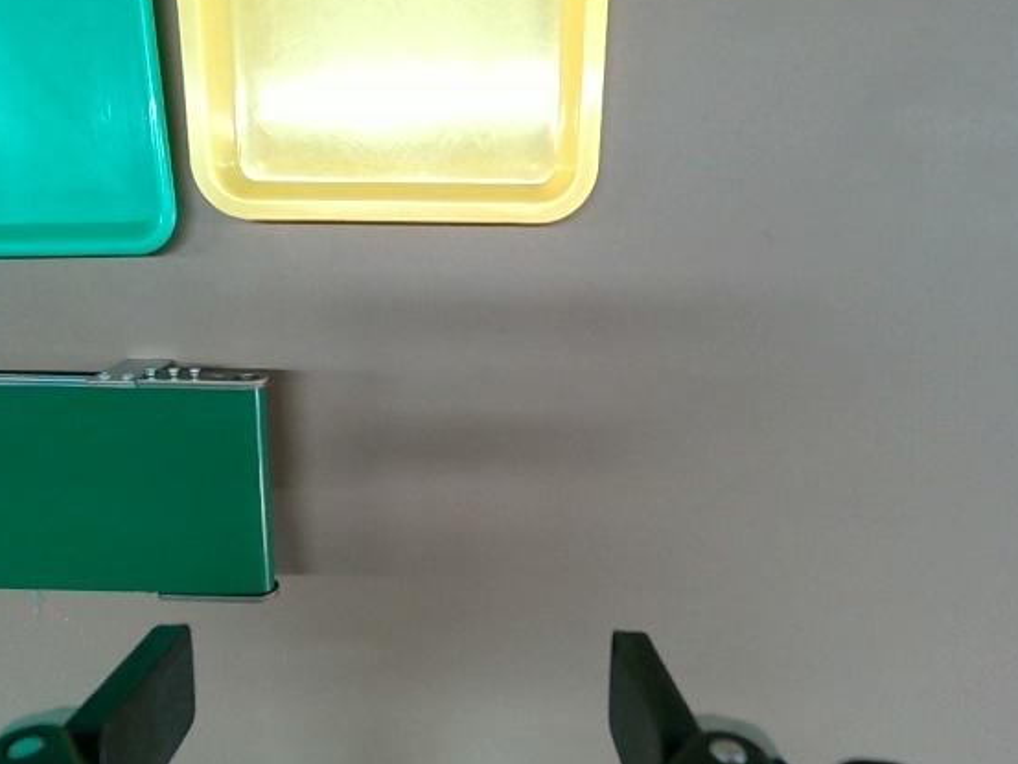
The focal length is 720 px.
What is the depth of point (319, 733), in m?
0.609
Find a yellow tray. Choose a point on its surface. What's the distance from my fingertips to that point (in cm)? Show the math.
Where the fingertips would meet: pixel (408, 647), depth: about 16.4 cm
Yellow tray: pixel (374, 81), depth: about 47.1 cm
Forward = object depth - fingertip depth = 47.1 - 16.4 = 30.7 cm
Right of the fingertips: about -4.3 cm
Down from the fingertips: about -26.3 cm
Distance = sqrt(forward^2 + right^2 + down^2) = sqrt(30.7^2 + (-4.3)^2 + (-26.3)^2) = 40.7 cm
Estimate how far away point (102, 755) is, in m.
0.113
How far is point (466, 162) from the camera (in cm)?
48.3
